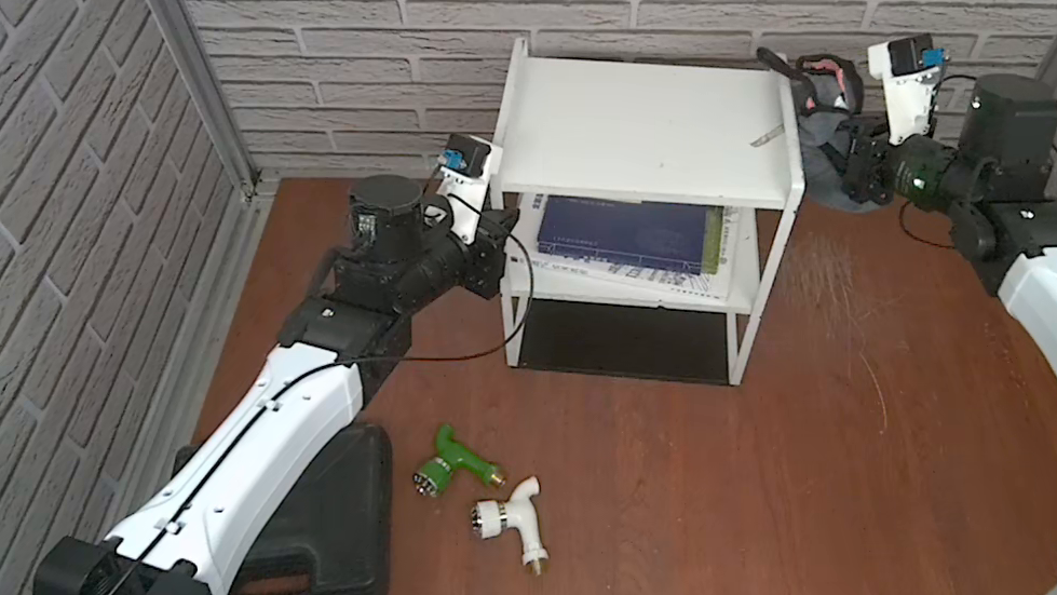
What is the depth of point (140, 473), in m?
0.969
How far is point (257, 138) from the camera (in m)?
1.214
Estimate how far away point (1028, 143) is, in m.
0.605
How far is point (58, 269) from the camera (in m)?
0.818
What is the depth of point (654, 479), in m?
0.925
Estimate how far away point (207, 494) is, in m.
0.459
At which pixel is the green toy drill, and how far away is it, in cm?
(451, 455), 92.3 cm
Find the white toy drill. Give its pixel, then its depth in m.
(490, 518), 0.859 m
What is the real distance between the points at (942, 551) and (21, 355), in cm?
98.5
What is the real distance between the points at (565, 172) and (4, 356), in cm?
56.1
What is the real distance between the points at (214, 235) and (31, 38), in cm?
45.4
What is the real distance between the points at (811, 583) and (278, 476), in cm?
61.0
